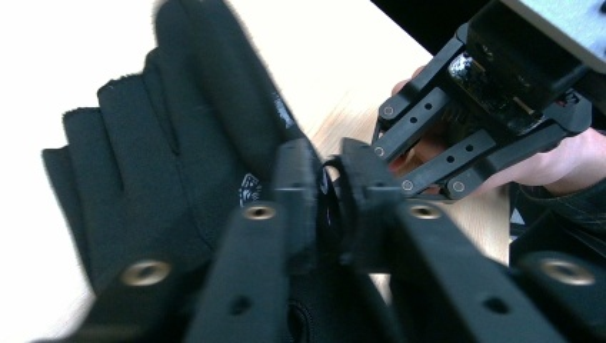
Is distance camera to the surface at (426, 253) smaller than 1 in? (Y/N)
N
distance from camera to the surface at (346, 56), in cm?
Roughly 27.9 cm from the viewpoint.
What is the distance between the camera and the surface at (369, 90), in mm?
About 269 mm from the camera.
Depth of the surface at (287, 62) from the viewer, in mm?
It's about 234 mm away.
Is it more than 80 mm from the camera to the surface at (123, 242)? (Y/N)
Y
